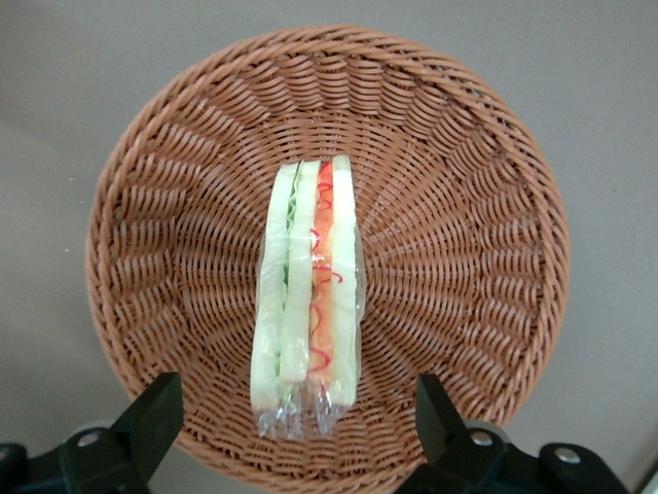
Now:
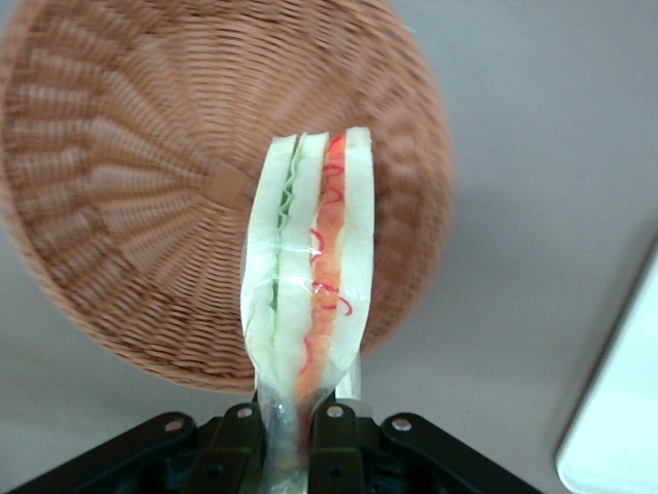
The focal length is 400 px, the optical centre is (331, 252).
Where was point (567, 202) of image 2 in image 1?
[621, 370]
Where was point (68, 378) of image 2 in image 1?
[49, 419]
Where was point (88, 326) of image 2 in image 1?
[132, 380]
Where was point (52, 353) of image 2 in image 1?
[44, 386]
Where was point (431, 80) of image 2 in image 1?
[568, 246]
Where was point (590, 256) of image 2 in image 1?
[629, 425]
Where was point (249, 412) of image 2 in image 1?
on the gripper
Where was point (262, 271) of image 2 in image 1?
moved
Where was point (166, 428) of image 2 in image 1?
on the gripper
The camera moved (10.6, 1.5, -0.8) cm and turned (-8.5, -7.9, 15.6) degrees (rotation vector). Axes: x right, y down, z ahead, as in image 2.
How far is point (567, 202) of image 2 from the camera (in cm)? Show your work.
In image 1: (621, 370)
Lens distortion: small
Corrected for the turn = (621, 370) rotated by (8.5, 7.9, -15.6) degrees = (724, 221)
Shift in x = 724 - 567 = 157 px
Pixels from centre = 724 - 331 = 393 px
Depth = (focal length * move right - pixels from centre * move ahead) / shift = (400 * 10.6 - 393 * (-0.8)) / 157 = (4240 - (-314.4)) / 157 = 4554.4 / 157 = 29.0 cm
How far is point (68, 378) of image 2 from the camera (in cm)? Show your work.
In image 1: (49, 419)
Lens distortion: small
Corrected for the turn = (49, 419) rotated by (8.5, 7.9, -15.6) degrees = (176, 397)
Shift in x = 176 - 68 = 108 px
Pixels from centre = 176 - 331 = -155 px
Depth = (focal length * move right - pixels from centre * move ahead) / shift = (400 * 10.6 - (-155) * (-0.8)) / 108 = (4240 - 124) / 108 = 4116 / 108 = 38.1 cm
